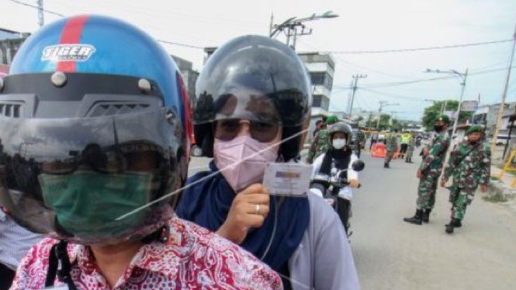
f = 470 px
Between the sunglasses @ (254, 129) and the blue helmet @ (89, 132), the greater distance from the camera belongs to the sunglasses.
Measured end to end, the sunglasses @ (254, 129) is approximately 5 inches.
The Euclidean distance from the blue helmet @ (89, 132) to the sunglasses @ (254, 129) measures 18 inches.
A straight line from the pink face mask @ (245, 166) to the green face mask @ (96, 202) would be 17 inches long.
